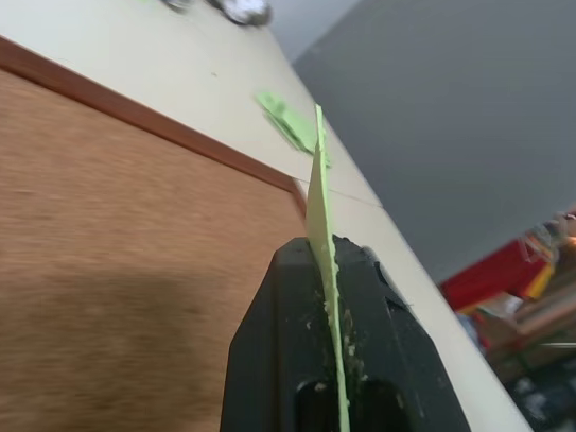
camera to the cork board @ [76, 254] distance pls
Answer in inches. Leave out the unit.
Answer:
5.1
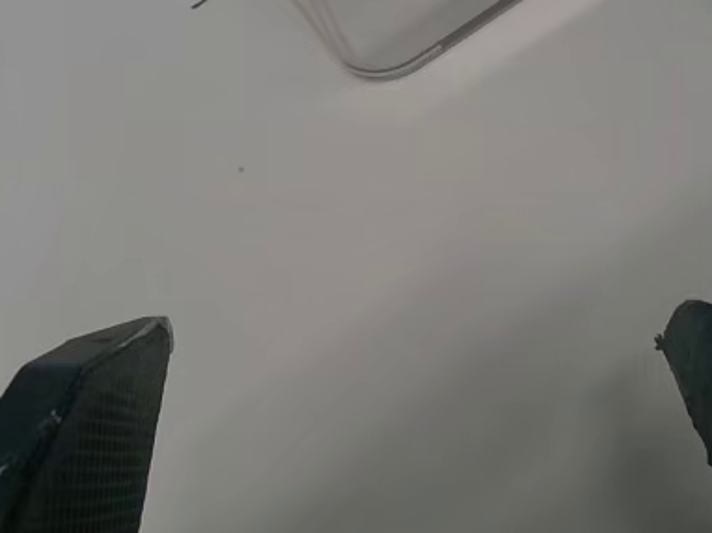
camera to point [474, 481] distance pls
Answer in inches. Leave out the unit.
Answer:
4.9
